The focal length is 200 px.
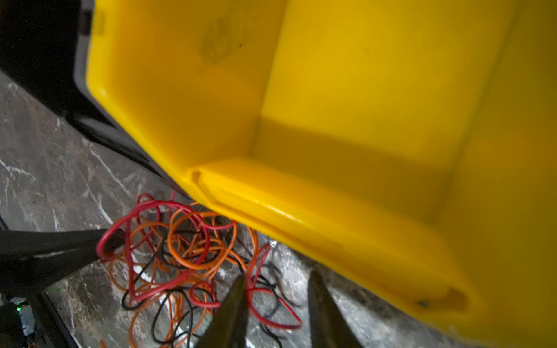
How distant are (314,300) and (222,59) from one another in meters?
0.098

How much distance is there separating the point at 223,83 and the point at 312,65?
4.9cm

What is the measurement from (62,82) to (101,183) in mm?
112

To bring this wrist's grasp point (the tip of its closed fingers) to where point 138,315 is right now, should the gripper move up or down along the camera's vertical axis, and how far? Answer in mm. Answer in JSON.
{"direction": "down", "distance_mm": 76}

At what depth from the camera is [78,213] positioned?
22.7 centimetres

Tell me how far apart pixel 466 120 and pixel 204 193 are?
11.4 cm

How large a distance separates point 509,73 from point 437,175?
39 millimetres

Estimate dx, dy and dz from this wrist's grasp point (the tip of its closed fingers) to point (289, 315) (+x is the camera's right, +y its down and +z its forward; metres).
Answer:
(0.008, 0.032, 0.025)

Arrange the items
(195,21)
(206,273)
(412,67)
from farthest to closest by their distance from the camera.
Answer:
(206,273) → (412,67) → (195,21)

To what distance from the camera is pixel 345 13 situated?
0.097 metres

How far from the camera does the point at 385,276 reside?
62 millimetres

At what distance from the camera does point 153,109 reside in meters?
0.063

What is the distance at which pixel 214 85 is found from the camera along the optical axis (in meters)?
0.082

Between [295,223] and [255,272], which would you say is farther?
[255,272]

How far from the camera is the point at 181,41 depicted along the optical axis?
0.065 meters

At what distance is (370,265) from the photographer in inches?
2.46

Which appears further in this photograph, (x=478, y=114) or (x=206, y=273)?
(x=206, y=273)

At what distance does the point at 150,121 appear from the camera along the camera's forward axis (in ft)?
0.209

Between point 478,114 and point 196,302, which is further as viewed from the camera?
point 196,302

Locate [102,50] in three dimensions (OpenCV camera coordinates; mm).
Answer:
(-46, -30, 51)

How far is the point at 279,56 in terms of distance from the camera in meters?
0.111

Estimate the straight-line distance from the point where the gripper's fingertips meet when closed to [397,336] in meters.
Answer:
0.065

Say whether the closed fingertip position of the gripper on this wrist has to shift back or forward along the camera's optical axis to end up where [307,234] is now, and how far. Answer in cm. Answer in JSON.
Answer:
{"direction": "back", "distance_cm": 2.3}

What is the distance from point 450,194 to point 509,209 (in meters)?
0.036

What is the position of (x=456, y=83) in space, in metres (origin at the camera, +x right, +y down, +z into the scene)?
(0.074, -0.034, 0.081)

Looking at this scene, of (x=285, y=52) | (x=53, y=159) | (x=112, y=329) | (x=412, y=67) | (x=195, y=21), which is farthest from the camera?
(x=53, y=159)

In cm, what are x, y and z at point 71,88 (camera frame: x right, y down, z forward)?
(-13.8, -5.3, 13.0)
